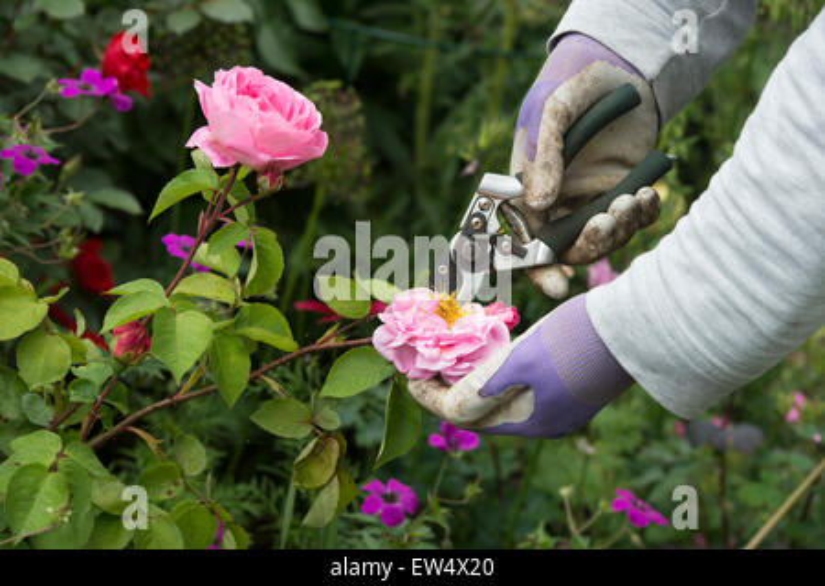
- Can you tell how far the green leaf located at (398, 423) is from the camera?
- 105.6 centimetres
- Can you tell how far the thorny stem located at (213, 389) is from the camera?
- 106.9 centimetres
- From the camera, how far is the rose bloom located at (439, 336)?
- 102.6 centimetres
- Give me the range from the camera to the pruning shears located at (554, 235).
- 113.5 centimetres
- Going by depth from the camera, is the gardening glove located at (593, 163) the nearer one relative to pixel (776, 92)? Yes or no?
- no
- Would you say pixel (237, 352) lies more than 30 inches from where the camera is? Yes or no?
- yes
